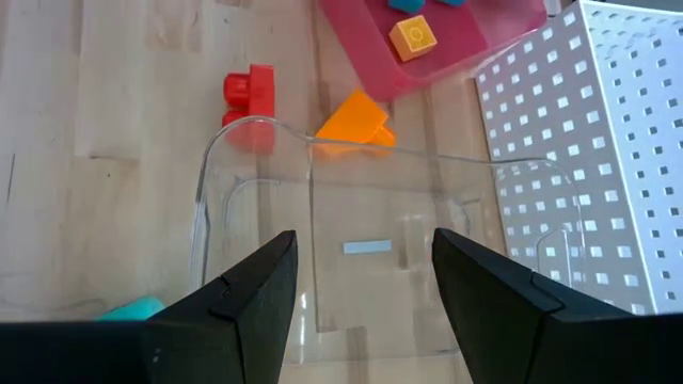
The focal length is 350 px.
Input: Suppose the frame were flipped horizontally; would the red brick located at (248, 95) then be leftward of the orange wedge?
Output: no
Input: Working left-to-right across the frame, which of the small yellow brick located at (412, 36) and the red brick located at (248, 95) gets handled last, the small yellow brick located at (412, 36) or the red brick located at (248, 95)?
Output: the small yellow brick
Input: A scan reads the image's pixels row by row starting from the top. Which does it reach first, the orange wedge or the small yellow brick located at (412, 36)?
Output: the small yellow brick
